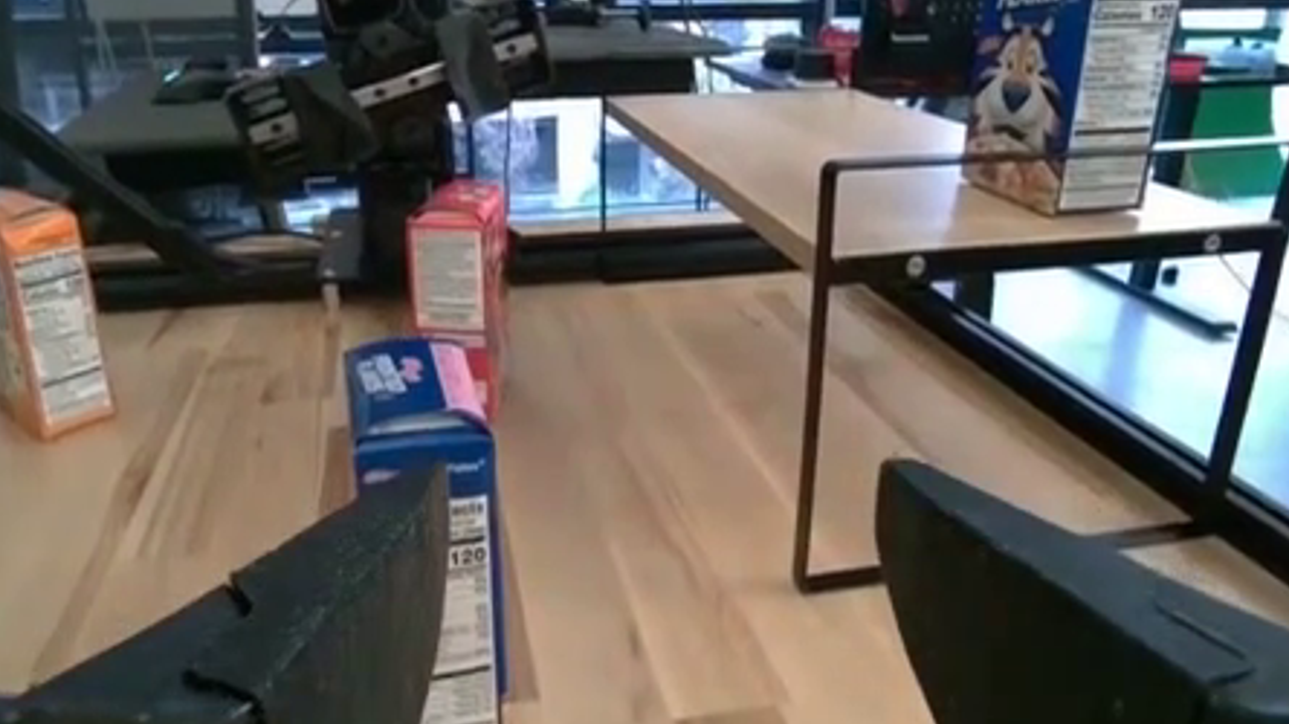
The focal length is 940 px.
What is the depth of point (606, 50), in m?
1.146
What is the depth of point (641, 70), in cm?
112.3
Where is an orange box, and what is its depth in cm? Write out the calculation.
Position in the image: (18, 244)
Edge pixels: (3, 189), (64, 433)
Span in pixels = sqrt((64 - 3)**2 + (433 - 189)**2) = 252 px
Actual span ~ 13.8 cm
Distance from the camera = focal length * actual span / span in pixels = 940 * 13.8 / 252 = 51.5 cm
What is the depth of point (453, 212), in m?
0.489
